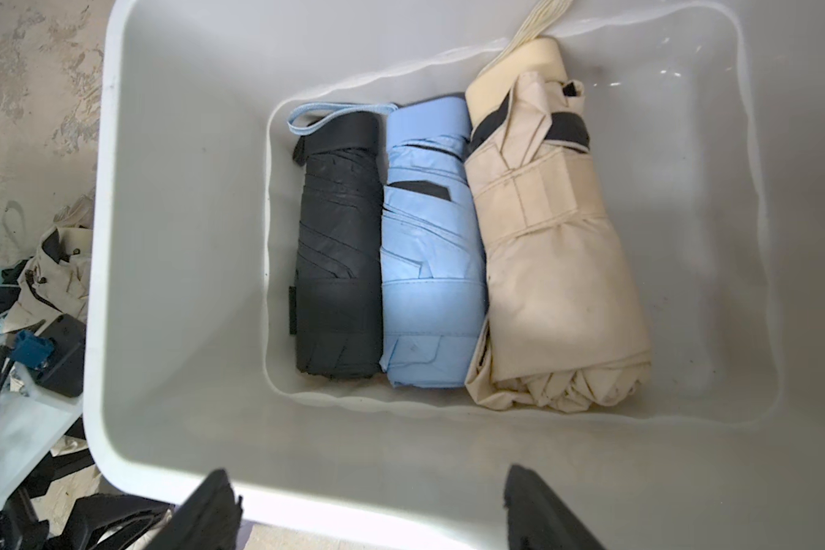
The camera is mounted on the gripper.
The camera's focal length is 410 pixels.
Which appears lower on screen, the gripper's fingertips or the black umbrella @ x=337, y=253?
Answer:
The gripper's fingertips.
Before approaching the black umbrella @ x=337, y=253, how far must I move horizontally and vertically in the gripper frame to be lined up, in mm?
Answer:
left 23; down 23
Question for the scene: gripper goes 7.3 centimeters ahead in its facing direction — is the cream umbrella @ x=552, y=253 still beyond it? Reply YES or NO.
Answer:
YES.
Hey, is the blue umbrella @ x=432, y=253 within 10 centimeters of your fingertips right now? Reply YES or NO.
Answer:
NO.
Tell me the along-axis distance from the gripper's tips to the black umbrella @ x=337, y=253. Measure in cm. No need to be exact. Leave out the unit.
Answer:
17
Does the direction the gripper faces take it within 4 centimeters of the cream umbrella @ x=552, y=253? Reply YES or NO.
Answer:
NO.
